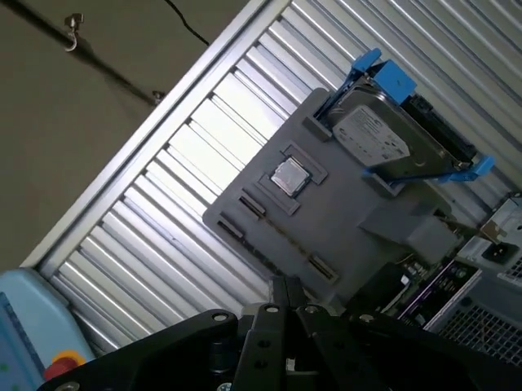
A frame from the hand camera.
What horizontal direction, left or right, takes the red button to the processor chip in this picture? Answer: right
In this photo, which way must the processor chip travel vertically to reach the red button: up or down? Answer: down
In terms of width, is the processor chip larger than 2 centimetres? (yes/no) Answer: Yes.
